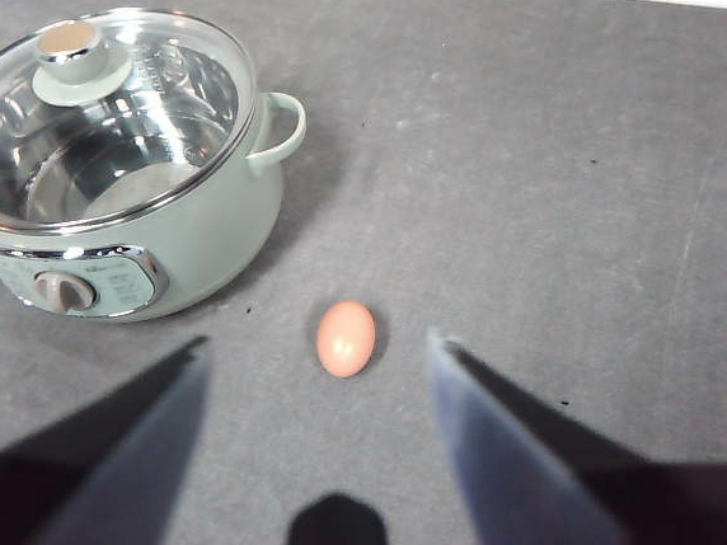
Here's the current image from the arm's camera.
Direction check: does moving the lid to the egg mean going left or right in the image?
right
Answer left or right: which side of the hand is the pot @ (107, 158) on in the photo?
left
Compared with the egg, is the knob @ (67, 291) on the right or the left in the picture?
left
